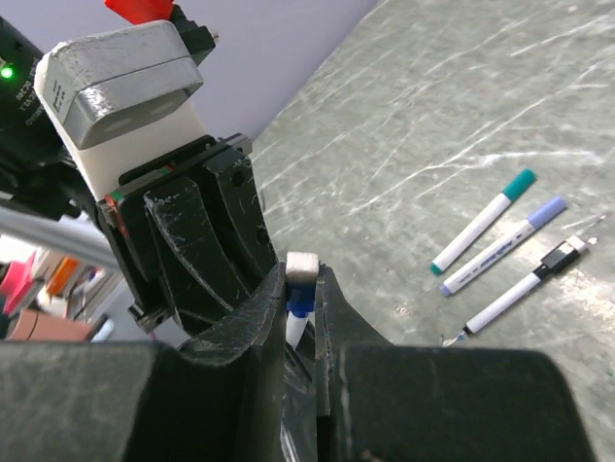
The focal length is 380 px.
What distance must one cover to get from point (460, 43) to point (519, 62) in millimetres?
94

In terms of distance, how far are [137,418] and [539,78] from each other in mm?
447

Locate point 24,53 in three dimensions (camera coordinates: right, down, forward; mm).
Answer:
(-124, -78, 168)

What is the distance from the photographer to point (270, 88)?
68.1 cm

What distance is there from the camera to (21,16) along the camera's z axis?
50.4cm

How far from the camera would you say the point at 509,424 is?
0.096 ft

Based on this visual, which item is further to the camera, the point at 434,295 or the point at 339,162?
the point at 339,162

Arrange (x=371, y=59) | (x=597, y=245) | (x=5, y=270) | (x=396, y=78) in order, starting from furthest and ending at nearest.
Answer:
(x=5, y=270), (x=371, y=59), (x=396, y=78), (x=597, y=245)

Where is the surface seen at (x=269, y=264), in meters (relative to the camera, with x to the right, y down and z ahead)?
(-0.019, 0.017, 0.193)

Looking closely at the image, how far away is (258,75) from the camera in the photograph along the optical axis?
0.661 metres

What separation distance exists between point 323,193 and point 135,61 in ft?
1.308

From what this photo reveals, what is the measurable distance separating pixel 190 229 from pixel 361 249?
0.937 feet

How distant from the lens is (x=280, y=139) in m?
0.640

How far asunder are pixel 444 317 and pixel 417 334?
0.029 m

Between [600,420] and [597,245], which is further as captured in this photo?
[597,245]

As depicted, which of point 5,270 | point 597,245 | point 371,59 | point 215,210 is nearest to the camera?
point 215,210

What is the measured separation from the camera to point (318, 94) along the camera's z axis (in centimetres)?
62.1

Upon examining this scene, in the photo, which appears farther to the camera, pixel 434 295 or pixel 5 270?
pixel 5 270

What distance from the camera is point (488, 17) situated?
446mm

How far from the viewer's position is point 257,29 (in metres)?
0.618

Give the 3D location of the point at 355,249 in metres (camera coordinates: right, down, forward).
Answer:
(0.054, 0.021, 0.433)

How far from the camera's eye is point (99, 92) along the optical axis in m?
0.112

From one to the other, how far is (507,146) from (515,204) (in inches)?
2.57
